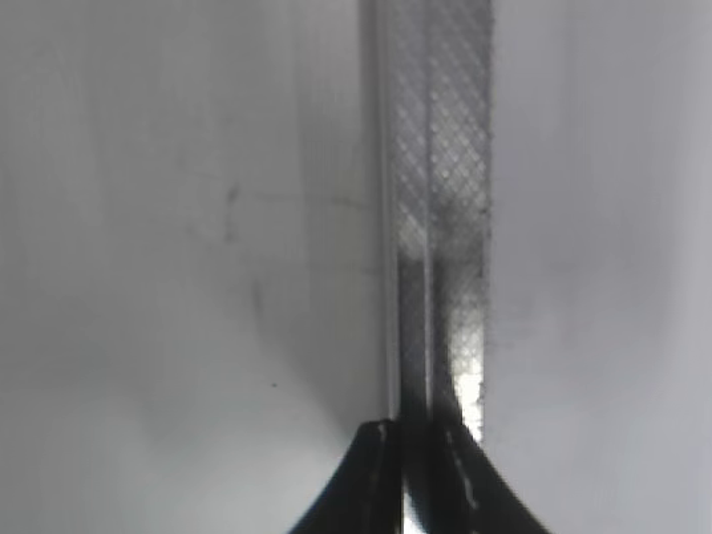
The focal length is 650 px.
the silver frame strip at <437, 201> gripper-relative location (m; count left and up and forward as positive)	-0.01, 0.05, 0.01
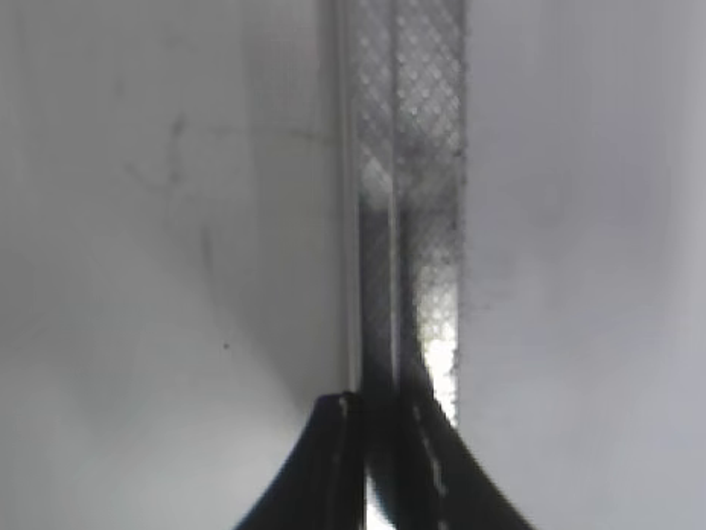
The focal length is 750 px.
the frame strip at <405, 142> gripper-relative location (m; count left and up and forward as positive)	-0.01, 0.05, 0.01
